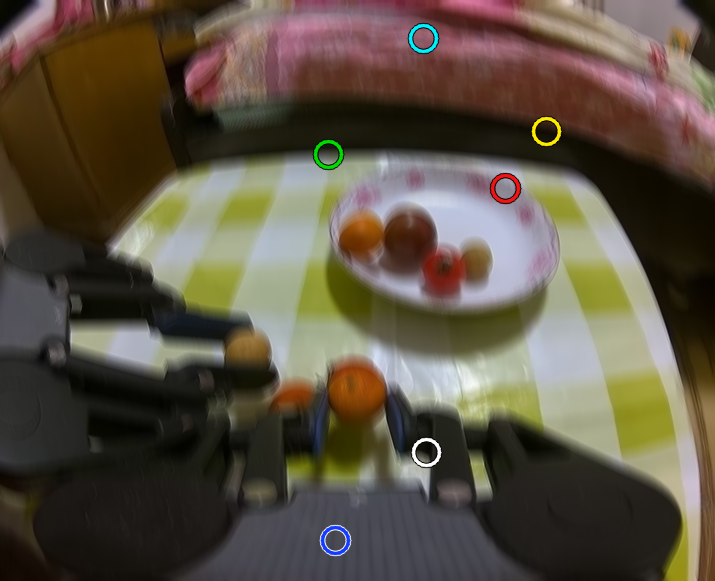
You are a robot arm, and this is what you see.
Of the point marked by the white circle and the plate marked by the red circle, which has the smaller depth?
point marked by the white circle
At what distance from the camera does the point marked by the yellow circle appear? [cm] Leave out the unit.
29.7
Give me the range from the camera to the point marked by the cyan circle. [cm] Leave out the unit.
26.5
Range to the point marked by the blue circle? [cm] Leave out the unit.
4.2
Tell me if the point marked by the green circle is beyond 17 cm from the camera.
yes
